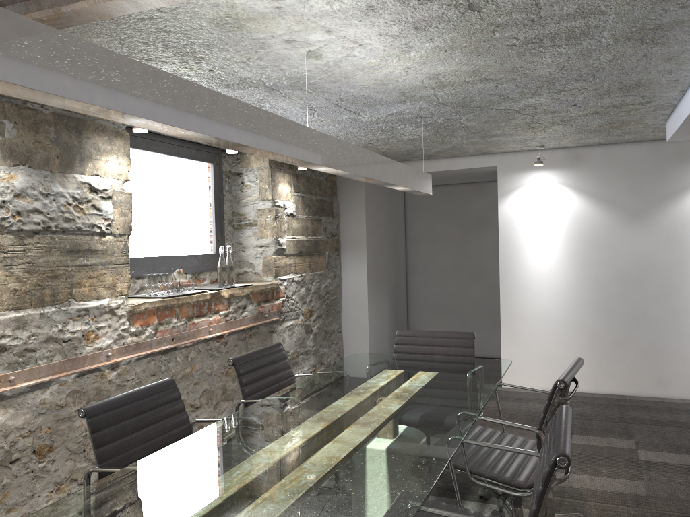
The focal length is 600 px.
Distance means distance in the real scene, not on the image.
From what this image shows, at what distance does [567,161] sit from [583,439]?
241 centimetres

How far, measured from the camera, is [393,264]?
6.77 m

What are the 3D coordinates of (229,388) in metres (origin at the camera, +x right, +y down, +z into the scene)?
(-0.81, 0.91, 4.18)

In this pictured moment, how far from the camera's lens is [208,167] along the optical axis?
15.3 feet

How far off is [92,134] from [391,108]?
165 centimetres

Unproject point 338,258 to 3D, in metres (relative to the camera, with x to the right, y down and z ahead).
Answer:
(-0.06, 0.00, 5.99)

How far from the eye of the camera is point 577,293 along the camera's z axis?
5224 millimetres

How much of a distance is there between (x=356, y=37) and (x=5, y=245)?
1.74 metres

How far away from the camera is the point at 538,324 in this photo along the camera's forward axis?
17.6 ft

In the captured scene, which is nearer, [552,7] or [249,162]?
[552,7]

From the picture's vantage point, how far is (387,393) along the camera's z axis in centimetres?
259

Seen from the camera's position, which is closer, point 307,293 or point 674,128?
point 674,128

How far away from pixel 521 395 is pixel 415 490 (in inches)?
154

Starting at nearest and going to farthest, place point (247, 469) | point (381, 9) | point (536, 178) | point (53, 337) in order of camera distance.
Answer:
point (247, 469) < point (381, 9) < point (53, 337) < point (536, 178)

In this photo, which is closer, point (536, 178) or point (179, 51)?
point (179, 51)

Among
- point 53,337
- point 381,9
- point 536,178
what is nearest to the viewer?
point 381,9

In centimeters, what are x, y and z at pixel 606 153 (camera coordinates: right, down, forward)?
(223, -90, 510)

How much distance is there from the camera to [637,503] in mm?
3036

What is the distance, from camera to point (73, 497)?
5.21 ft

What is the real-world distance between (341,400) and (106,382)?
1.38m

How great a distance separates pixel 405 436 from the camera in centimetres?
201

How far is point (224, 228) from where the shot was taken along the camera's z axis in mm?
4784

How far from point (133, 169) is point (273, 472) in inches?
108
